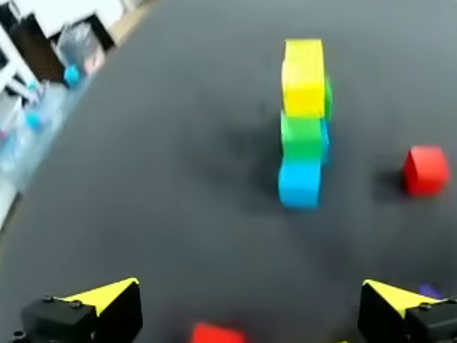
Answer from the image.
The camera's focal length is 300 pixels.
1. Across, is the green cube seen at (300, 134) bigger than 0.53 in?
yep
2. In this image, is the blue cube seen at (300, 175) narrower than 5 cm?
yep
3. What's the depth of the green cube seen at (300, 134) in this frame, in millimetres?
219 mm
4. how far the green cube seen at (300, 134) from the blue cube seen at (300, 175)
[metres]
0.033 m
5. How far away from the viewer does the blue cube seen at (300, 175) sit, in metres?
0.232 m
